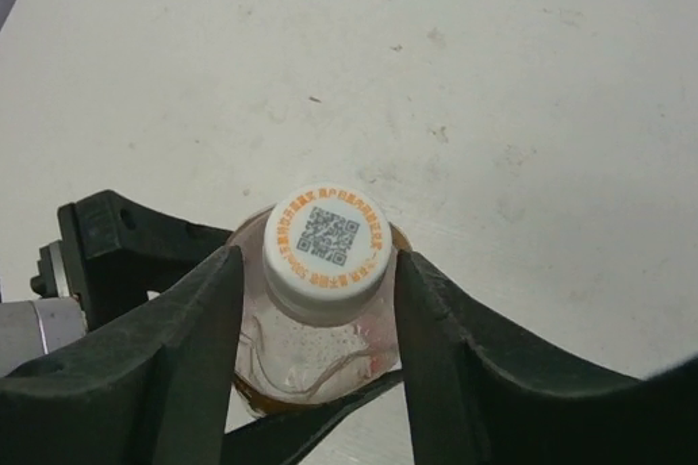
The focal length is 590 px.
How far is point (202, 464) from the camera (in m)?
0.086
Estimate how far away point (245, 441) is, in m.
0.182
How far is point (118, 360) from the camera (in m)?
0.077
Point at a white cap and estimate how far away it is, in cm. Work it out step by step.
Location: (328, 248)
Edge pixels: (318, 324), (335, 185)
Size in pixels = sqrt((335 - 318)**2 + (324 - 185)**2) = 140 px
Physical size ~ 3.3 cm
Depth = focal length * physical size / size in pixels = 590 * 3.3 / 140 = 13.9 cm
